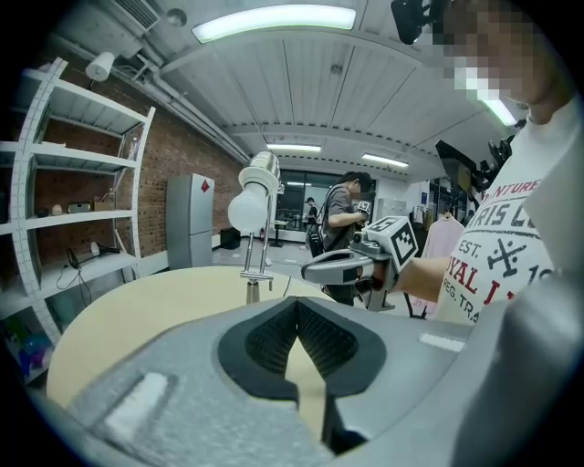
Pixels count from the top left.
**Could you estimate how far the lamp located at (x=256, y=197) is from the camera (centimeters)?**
15.8 cm.

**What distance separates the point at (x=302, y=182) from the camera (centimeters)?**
About 435.9 cm from the camera.

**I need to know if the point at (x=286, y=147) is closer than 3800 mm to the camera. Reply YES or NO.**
YES

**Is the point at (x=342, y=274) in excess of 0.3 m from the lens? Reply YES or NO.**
NO

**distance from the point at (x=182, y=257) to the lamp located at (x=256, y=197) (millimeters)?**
Around 2160 mm.

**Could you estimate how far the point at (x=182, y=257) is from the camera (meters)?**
It's roughly 1.631 m from the lens.

